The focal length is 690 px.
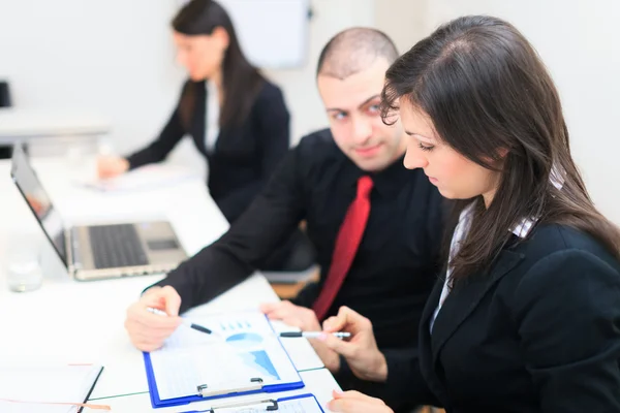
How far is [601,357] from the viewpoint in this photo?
90 cm

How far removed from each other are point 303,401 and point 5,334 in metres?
0.60

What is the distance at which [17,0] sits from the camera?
3557mm

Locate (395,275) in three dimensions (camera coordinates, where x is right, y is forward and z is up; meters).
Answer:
(0.19, 1.57, -0.16)

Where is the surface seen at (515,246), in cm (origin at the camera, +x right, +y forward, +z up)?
(30, 102, -6)

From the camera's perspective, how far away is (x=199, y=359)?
1181 millimetres

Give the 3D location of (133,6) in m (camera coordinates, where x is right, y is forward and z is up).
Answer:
(-0.95, 3.73, 1.08)

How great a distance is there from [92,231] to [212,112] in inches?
41.2

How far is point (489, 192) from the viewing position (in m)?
1.09

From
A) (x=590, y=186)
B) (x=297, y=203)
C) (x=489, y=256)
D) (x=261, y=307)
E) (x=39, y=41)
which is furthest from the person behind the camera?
(x=39, y=41)

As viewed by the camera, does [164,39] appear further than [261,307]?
Yes

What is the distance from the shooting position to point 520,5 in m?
2.39

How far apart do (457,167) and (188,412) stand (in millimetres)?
535

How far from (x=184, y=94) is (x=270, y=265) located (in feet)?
2.79

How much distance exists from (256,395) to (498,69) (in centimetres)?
60

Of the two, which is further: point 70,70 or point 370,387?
point 70,70

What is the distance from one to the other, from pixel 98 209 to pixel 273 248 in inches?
28.1

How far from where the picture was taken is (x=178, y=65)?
3.86 metres

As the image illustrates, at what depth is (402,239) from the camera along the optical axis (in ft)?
5.02

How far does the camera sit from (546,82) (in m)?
0.98

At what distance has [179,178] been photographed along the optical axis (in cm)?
244

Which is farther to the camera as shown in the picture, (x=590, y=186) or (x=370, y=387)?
(x=590, y=186)

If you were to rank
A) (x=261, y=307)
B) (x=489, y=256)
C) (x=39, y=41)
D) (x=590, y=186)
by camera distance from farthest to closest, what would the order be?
1. (x=39, y=41)
2. (x=590, y=186)
3. (x=261, y=307)
4. (x=489, y=256)
